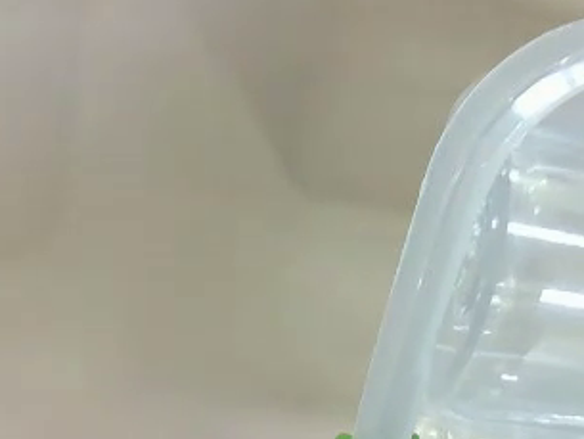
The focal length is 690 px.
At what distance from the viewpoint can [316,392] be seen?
0.353 metres

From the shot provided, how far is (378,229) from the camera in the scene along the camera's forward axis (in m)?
0.321

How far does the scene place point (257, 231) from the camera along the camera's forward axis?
1.042ft

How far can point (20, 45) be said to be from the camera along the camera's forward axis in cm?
27.8

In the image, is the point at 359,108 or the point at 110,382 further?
the point at 110,382

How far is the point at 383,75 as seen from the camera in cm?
29.4

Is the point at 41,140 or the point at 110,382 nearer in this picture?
the point at 41,140

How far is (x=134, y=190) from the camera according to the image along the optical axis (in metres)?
0.306

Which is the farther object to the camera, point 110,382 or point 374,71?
point 110,382

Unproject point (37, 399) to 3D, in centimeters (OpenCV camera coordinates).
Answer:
(-13.6, 9.2, 34.4)

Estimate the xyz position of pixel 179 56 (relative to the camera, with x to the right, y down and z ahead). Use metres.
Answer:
(-0.047, -0.069, 0.286)

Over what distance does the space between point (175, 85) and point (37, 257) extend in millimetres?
105

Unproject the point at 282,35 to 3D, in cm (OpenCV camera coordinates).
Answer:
(-0.4, -7.7, 28.5)

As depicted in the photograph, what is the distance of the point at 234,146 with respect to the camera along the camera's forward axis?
0.302 meters

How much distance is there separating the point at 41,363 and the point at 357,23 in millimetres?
225

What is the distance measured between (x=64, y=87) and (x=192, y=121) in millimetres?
58

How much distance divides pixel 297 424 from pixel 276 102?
0.173 metres

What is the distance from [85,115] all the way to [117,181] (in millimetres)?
33

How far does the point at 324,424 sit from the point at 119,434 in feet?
0.367

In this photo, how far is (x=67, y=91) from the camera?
0.287 metres

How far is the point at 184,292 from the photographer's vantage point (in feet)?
1.070
